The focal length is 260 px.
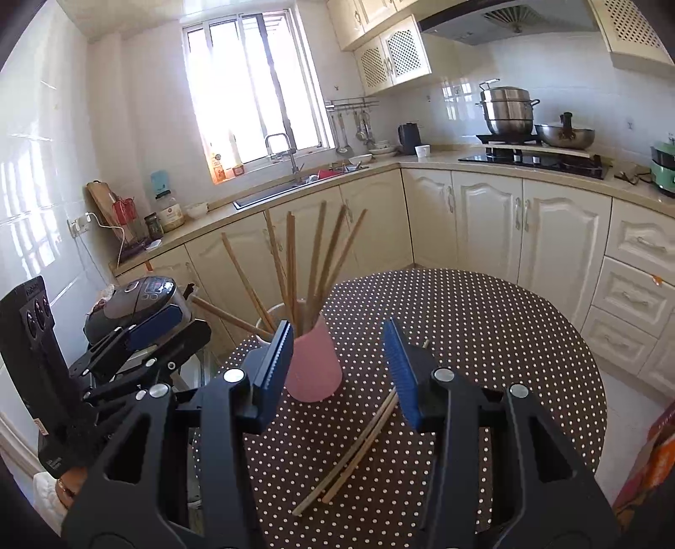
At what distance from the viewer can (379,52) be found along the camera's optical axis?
144.1 centimetres

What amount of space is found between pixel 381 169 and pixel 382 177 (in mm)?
44

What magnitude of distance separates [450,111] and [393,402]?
1941 millimetres

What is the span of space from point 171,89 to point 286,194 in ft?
3.912

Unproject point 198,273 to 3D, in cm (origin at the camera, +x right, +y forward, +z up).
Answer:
(-69.3, 115.4, -6.4)

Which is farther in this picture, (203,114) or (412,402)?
(203,114)

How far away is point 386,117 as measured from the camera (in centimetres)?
194.5

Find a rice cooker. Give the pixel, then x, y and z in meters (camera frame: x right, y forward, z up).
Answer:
(139, 295), at (-0.543, 0.549, -0.096)

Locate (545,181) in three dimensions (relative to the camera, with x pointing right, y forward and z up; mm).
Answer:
(785, 721, 300)

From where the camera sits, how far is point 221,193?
5.195 feet

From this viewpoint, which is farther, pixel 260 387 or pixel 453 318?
pixel 453 318

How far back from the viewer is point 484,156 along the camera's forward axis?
1148mm

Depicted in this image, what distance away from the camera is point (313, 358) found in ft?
0.883

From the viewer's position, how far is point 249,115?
1.598m

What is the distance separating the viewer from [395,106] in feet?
6.362

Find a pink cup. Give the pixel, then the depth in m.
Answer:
[314,363], 0.272 m

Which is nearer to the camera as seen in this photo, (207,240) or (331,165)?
(207,240)

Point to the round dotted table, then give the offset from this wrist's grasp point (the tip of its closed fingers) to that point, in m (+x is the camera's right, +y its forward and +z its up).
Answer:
(485, 338), offset (0.209, 0.188, -0.074)

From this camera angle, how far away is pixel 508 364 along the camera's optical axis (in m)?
0.263

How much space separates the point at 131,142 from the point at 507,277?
229.0 cm
